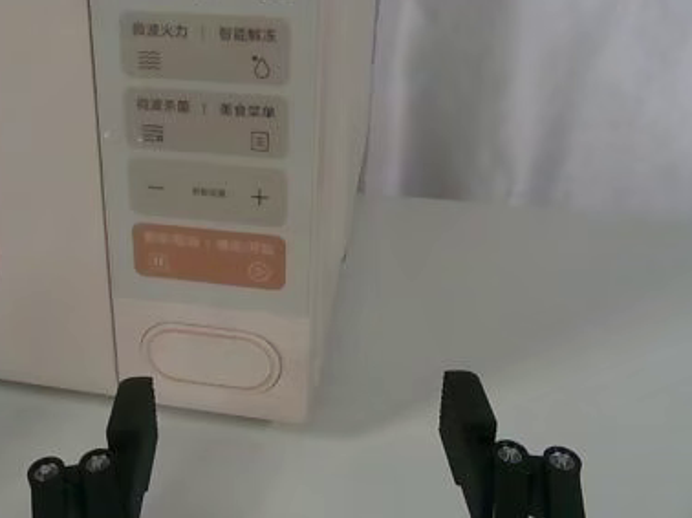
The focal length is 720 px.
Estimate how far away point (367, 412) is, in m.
0.32
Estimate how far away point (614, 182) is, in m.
0.58
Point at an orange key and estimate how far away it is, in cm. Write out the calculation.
Pixel: (207, 257)
Endpoints: (134, 248), (285, 264)
Span in the image = √((285 − 134)² + (264 − 248)²) = 152 px
True span ≈ 5.8 cm
Distance from the camera = focal length × true span ÷ span in the image = 720 × 5.8 ÷ 152 = 27.5 cm
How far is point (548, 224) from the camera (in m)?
0.50
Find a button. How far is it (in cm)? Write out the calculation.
Pixel: (213, 363)
Endpoints: (142, 349), (280, 365)
Span in the image = √((280 − 142)² + (365 − 349)²) = 139 px
True span ≈ 5.7 cm
Distance from the camera = focal length × true span ÷ span in the image = 720 × 5.7 ÷ 139 = 29.5 cm
